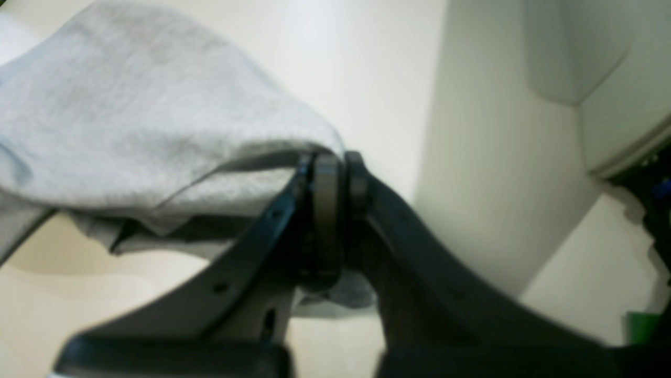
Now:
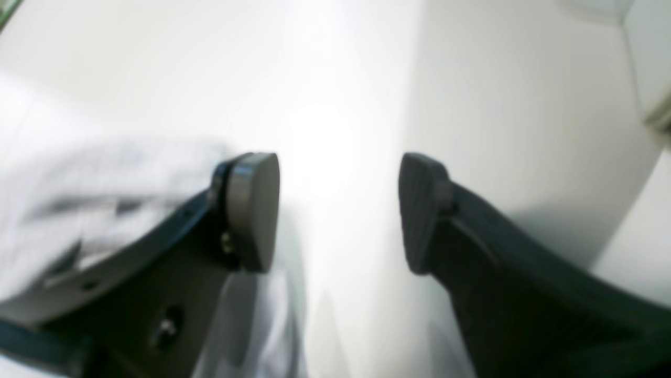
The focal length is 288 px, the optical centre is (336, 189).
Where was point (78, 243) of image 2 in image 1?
[109, 208]
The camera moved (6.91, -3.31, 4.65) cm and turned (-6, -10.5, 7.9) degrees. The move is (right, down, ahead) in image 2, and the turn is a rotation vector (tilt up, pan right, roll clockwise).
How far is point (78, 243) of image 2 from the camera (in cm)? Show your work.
Same point in image 1: (109, 208)
Lens distortion: small
Without the rotation = (109, 208) rotated by (6, 10.5, -7.9) degrees = (188, 201)
Disparity in x = 188 - 78 = 110 px
Pixels from centre = 188 - 336 = -148 px
Depth = (focal length * move right - pixels from centre * move ahead) / disparity = (288 * 6.91 - (-148) * 4.65) / 110 = (1990.08 - (-688.2)) / 110 = 2678.28 / 110 = 24.3 cm
